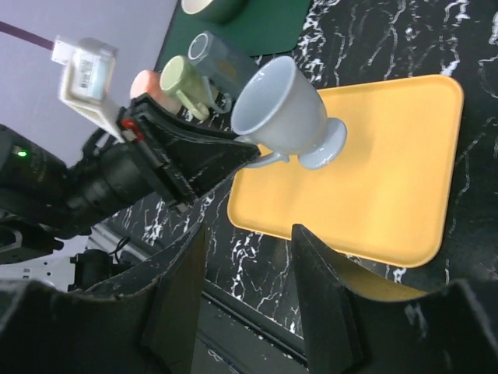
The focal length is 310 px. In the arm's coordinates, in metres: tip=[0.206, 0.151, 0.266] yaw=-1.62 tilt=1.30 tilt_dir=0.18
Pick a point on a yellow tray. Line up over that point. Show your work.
Yellow tray: pixel (374, 204)
Going straight down, the gripper lands at: (395, 267)
Error right in the image: about -0.013 m
Error up in the image: about 0.075 m
Image right, in the arm's axes = (cos(yaw), sin(yaw)) = (cos(-1.62), sin(-1.62)) = (-0.049, -0.999)
Image up, in the arm's axes = (-sin(yaw), cos(yaw)) = (0.999, -0.049)
Move = error right * image right + error up * image up = -0.013 * (-0.049, -0.999) + 0.075 * (0.999, -0.049) = (0.076, 0.009) m
New position = tip + move = (0.206, 0.151) + (0.076, 0.009) = (0.282, 0.160) m
Length of the move = sqrt(0.076^2 + 0.009^2) = 0.077 m
Already lined up (within 0.02 m)? 0.077 >= 0.02, so no
